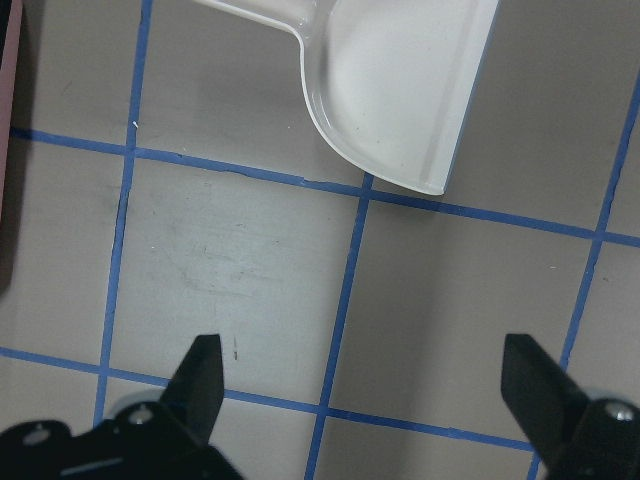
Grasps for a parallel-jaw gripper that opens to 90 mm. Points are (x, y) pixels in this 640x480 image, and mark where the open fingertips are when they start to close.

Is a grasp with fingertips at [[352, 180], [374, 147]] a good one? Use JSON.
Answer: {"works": true}

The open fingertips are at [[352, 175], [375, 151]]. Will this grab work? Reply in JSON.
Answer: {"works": true}

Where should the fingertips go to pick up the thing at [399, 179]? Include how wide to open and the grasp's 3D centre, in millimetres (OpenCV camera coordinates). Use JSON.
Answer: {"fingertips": [[354, 178], [373, 149]], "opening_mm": 34, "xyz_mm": [39, -74, 459]}

